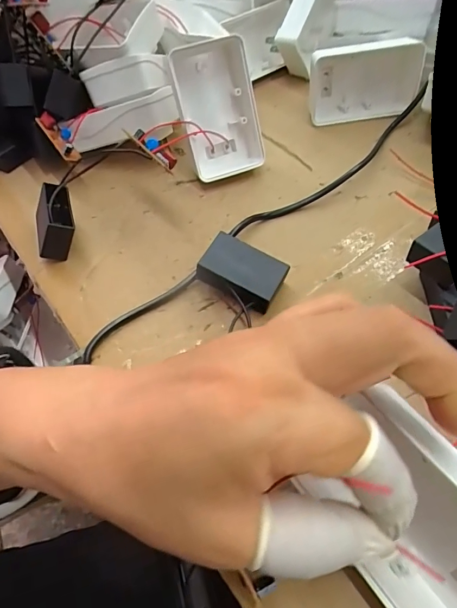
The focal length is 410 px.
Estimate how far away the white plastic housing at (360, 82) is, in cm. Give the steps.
Edge pixels: (309, 89), (422, 74)
Physical size ≈ 9.8 cm
Size in pixels = sqrt((422 - 309)^2 + (89 - 74)^2) = 114 px
Depth = focal length * physical size / size in pixels = 410 * 9.8 / 114 = 35.2 cm
